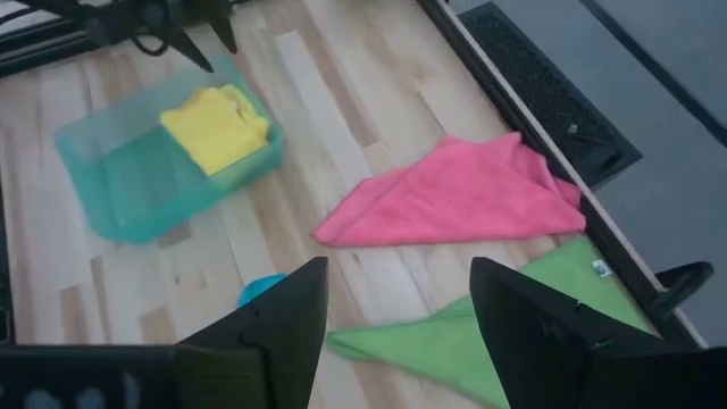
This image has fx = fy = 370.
Seen from the wrist camera, the green towel at pixel (x=433, y=347) sits off the gripper axis vertically, at 9.8 inches down.
Depth-wise, along the approach, the pink towel at pixel (x=481, y=192) lies in front of the fingers by 15.4 inches.
Horizontally, the green towel at pixel (x=433, y=347) is offset from the gripper to the right.
Counting only the direction the gripper points, the green towel at pixel (x=433, y=347) is ahead of the jaw tips by 9.8 inches.
